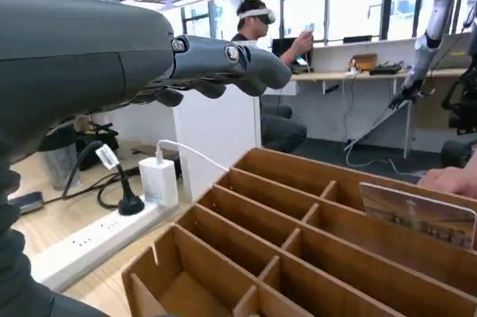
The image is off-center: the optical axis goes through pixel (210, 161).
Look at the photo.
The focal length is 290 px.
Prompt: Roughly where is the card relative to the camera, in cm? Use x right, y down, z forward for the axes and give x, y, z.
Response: (11.5, 2.9, 15.8)

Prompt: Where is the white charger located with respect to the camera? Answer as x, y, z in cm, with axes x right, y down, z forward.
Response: (-7.4, 2.8, 40.8)

